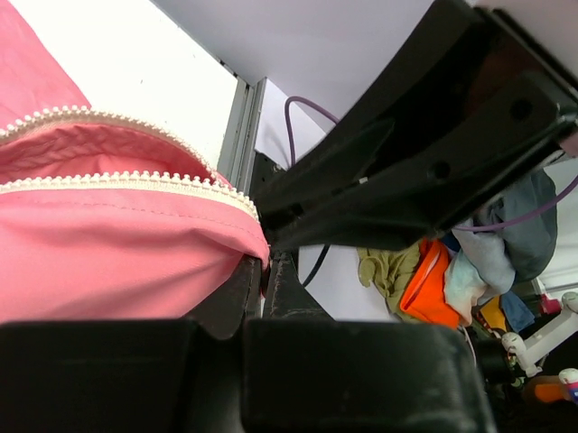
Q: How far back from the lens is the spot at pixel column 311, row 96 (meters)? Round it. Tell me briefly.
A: 0.69 metres or so.
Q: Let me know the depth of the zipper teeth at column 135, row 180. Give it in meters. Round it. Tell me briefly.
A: I'd say 0.12 metres.
